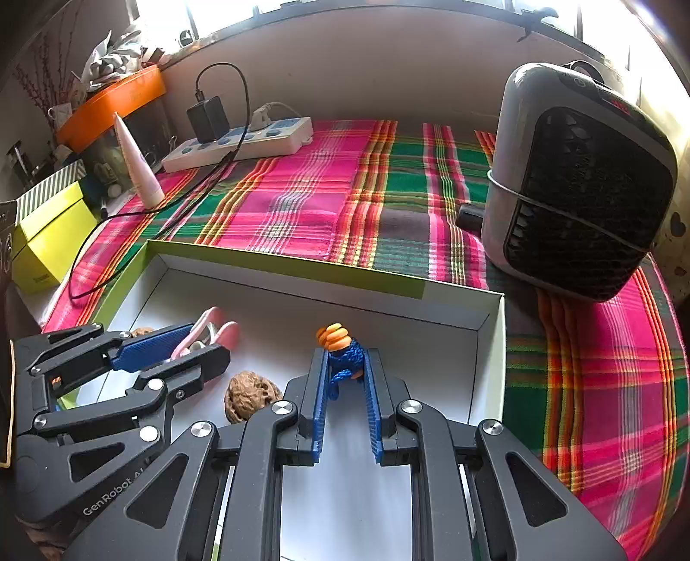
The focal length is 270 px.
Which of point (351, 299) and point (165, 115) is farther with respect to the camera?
point (165, 115)

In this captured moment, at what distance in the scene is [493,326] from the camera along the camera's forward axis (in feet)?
0.35

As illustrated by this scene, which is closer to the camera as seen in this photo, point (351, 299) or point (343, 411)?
point (343, 411)

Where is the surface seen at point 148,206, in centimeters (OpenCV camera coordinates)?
(-25.7, -11.0, 27.0)

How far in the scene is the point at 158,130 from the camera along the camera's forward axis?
38.3cm

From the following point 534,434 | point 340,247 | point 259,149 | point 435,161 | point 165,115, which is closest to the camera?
point 534,434

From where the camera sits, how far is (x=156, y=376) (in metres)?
0.09

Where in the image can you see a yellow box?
[47,241]

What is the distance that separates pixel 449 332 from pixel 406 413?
0.07 meters

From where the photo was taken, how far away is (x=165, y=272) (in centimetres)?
18.8

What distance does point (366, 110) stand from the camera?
0.37 m

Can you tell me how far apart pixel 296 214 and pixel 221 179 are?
147 millimetres

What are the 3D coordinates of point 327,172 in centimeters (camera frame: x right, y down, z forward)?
(-1.5, -11.6, 24.8)

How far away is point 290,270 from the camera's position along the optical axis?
0.14 metres

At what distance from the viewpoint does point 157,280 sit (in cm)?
18.1

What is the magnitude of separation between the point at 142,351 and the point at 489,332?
0.582 feet

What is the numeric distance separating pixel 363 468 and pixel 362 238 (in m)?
0.14

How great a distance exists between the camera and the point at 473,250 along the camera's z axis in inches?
6.39
